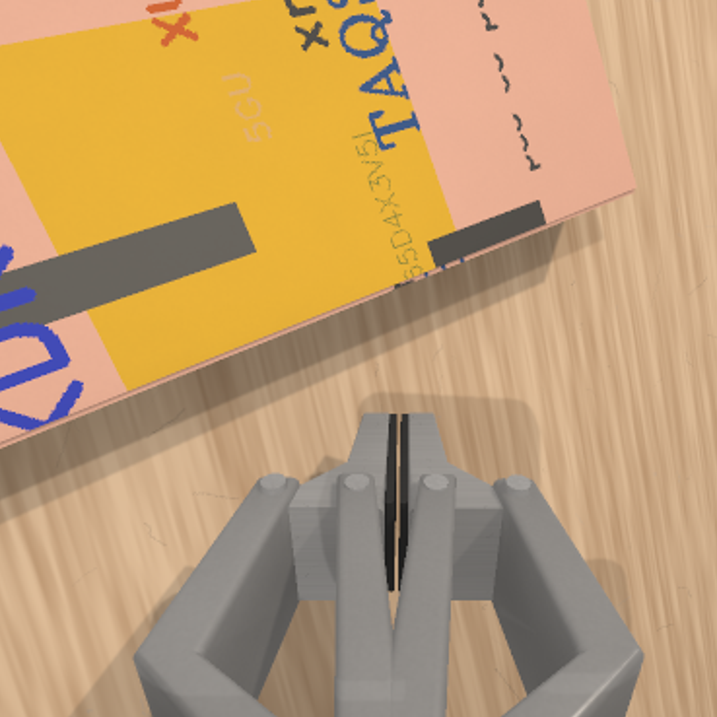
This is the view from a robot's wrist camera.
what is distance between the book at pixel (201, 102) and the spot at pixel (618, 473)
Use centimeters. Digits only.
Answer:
15.5
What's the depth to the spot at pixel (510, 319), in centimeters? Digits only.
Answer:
15.4
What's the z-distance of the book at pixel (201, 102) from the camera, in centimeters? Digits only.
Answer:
10.3
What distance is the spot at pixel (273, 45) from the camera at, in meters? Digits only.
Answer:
0.106
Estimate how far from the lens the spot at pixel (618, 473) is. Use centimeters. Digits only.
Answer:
16.8
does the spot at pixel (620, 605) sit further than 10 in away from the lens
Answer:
No.
